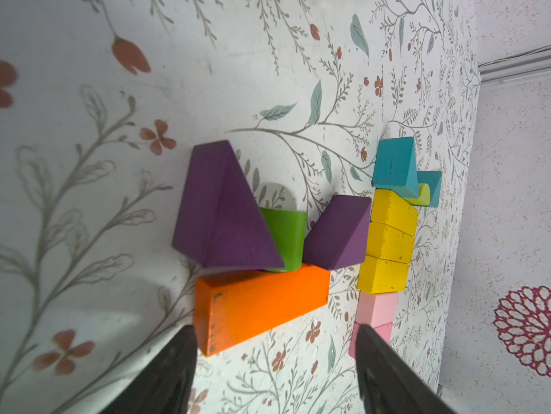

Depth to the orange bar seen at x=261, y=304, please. Maybe 10.3 centimeters.
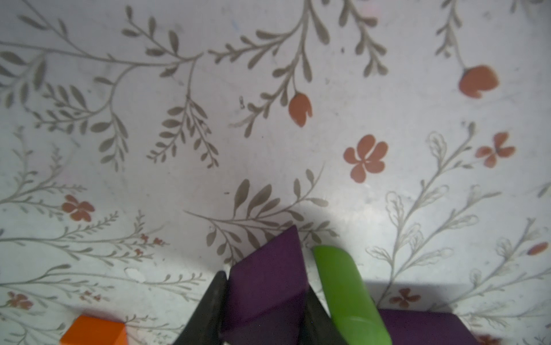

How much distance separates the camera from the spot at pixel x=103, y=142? About 7.9 centimeters.
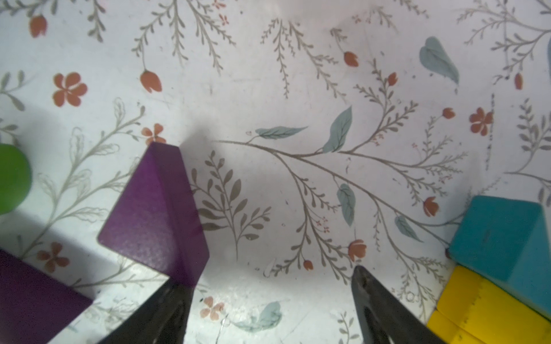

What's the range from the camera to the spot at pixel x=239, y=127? 10.6 centimeters from the camera.
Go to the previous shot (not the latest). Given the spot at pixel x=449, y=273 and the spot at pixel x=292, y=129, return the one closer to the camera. the spot at pixel x=292, y=129
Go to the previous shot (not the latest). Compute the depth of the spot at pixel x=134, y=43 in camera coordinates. Maybe 6.5 centimeters.
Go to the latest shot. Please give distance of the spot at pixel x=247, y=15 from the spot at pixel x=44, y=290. Straight line: 16.3 centimeters.
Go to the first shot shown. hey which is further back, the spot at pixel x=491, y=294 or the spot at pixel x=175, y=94 I think the spot at pixel x=491, y=294.
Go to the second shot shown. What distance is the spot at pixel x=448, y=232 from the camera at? 8.4 centimeters.
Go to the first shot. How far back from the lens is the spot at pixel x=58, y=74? Its depth is about 6.6 centimeters.
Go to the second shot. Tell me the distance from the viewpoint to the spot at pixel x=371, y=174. Roughly 7.6 centimeters.
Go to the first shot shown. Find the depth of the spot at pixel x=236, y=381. The depth is 11.9 centimeters.
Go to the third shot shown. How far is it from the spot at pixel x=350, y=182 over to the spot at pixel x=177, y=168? About 9.4 centimeters, straight-line.
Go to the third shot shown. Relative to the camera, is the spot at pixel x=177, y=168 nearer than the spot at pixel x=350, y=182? yes
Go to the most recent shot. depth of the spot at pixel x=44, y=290 9.1 centimeters from the camera.
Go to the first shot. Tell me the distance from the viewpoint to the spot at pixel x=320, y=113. 14.3 centimeters.
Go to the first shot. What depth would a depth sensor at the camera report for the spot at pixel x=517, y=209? The spot at pixel x=517, y=209 sits about 50.6 centimeters away.
